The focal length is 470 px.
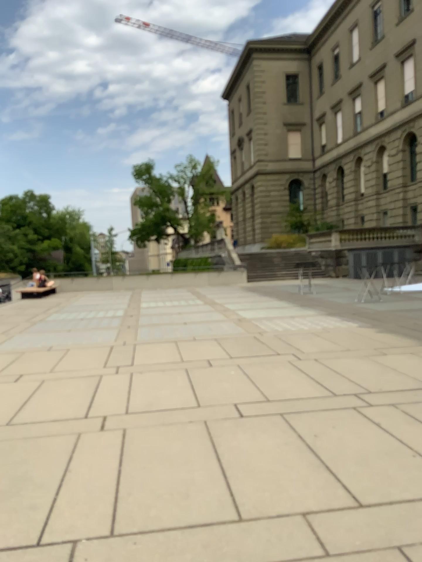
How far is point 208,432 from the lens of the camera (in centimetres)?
403

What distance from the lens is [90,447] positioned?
3.83m

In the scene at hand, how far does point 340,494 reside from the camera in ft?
9.67

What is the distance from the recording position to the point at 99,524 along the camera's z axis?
272cm

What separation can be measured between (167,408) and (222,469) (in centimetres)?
148

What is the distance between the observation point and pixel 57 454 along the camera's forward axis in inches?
146

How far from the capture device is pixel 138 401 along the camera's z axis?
4.96 m

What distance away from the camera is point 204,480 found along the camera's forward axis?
125 inches

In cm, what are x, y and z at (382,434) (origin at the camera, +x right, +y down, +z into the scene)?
(140, 127, 381)

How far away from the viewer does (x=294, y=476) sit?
10.5 ft

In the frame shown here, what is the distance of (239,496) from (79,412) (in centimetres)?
234

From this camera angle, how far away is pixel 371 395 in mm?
4742

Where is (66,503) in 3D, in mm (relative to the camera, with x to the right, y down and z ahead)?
(-930, 1425, 2963)

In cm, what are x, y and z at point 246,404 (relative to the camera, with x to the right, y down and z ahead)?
(35, 126, 469)
